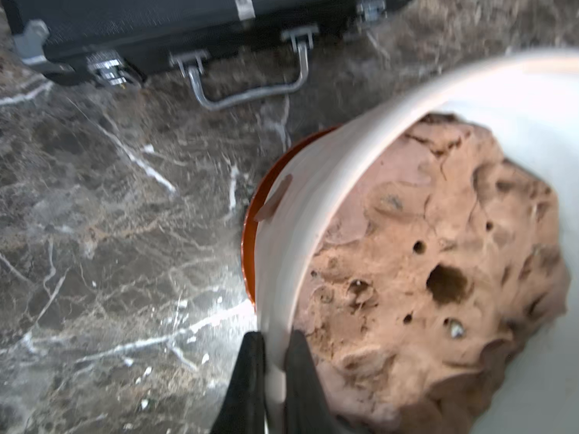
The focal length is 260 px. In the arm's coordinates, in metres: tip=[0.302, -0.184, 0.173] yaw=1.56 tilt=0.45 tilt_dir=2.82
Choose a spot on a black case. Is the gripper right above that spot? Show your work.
Black case: pixel (97, 18)
Where the gripper would land: (275, 342)
Offset right in the picture ~ -0.104 m
Offset up in the picture ~ 0.157 m
Picture right, in the arm's axes = (cos(yaw), sin(yaw)) = (cos(1.56), sin(1.56)) = (0.011, 1.000)
Picture up, in the arm's axes = (-sin(yaw), cos(yaw)) = (-1.000, 0.011)
Move = offset right * picture right + offset up * picture up = -0.104 * (0.011, 1.000) + 0.157 * (-1.000, 0.011) = (-0.158, -0.102) m
New position = tip + move = (0.302, -0.184) + (-0.158, -0.102) = (0.144, -0.286) m
Length of the move = sqrt((-0.158)**2 + (-0.102)**2) = 0.188 m
Lined up (within 0.02 m)? 0.188 >= 0.02, so no
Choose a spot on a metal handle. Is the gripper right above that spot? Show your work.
Metal handle: pixel (259, 92)
Where the gripper would land: (275, 342)
Offset right in the picture ~ 0.009 m (measured parallel to the ground, though from here the point appears left of the landing spot)
Offset up in the picture ~ 0.133 m
Picture right, in the arm's axes = (cos(yaw), sin(yaw)) = (cos(1.56), sin(1.56)) = (0.011, 1.000)
Picture up, in the arm's axes = (-sin(yaw), cos(yaw)) = (-1.000, 0.011)
Move = offset right * picture right + offset up * picture up = 0.009 * (0.011, 1.000) + 0.133 * (-1.000, 0.011) = (-0.133, 0.010) m
New position = tip + move = (0.302, -0.184) + (-0.133, 0.010) = (0.169, -0.174) m
Length of the move = sqrt((-0.133)**2 + 0.010**2) = 0.133 m
Lined up (within 0.02 m)? 0.133 >= 0.02, so no
